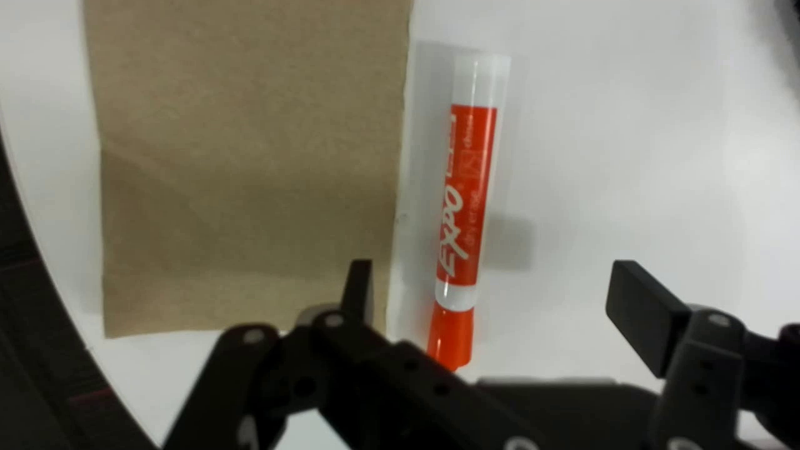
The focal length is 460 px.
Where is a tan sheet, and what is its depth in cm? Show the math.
Position in the image: (248, 86)
Edges: (102, 168), (395, 168)
Apparent size = 395 - 102 = 293 px
True size ~ 10.6 cm
Distance from the camera = focal length * true size / apparent size = 460 * 10.6 / 293 = 16.6 cm
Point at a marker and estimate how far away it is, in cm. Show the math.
Position in the image: (482, 67)
Edges: (442, 208), (485, 213)
Apparent size = sqrt((485 - 442)**2 + (213 - 208)**2) = 43 px
True size ~ 1.5 cm
Distance from the camera = focal length * true size / apparent size = 460 * 1.5 / 43 = 16.0 cm
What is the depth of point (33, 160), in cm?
16.5
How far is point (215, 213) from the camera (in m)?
0.170
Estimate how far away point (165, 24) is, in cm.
15.2
